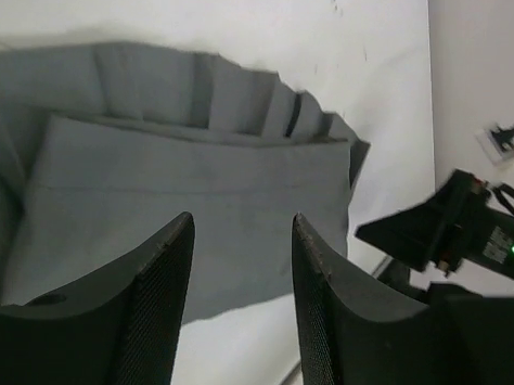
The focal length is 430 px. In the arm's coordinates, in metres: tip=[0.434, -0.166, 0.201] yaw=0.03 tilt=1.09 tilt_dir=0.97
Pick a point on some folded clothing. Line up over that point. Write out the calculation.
Folded clothing: pixel (182, 180)
Going straight down, the gripper lands at: (43, 183)
Error right in the picture: about 0.105 m
Error up in the picture: about -0.006 m
Picture right, in the arm's axes = (cos(yaw), sin(yaw)) = (cos(0.03), sin(0.03)) = (1.000, 0.030)
Picture up, in the arm's axes = (-sin(yaw), cos(yaw)) = (-0.030, 1.000)
Move = error right * picture right + error up * picture up = 0.105 * (1.000, 0.030) + (-0.006) * (-0.030, 1.000) = (0.105, -0.003) m
Goal = tip + move = (0.434, -0.166) + (0.105, -0.003) = (0.539, -0.169) m
Distance to move = sqrt(0.105^2 + (-0.003)^2) = 0.105 m
Already lined up (within 0.02 m)? 0.105 >= 0.02, so no
